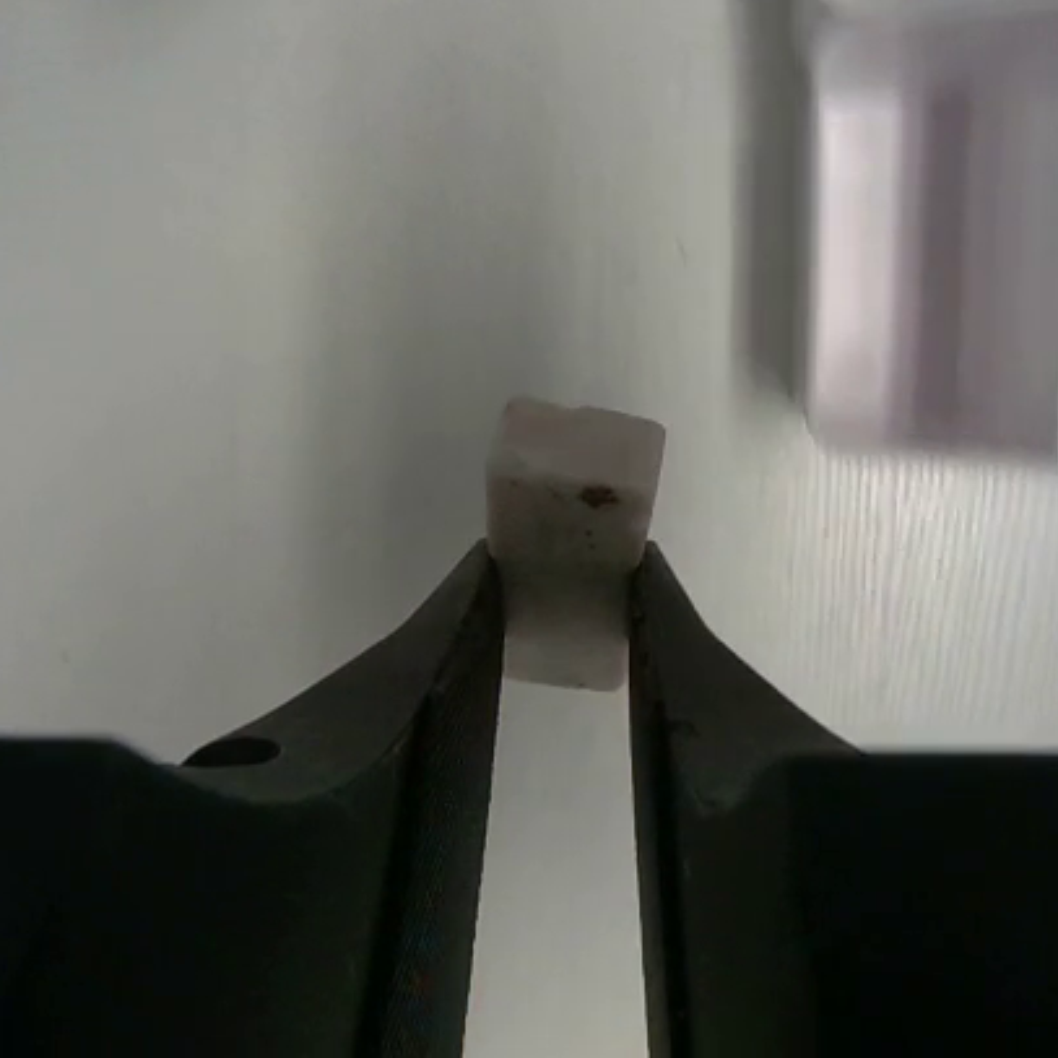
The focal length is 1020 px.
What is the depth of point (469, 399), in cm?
30.5
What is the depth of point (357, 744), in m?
0.077
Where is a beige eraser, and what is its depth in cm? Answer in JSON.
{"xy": [573, 471], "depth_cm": 12.0}
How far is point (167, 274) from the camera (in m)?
0.310
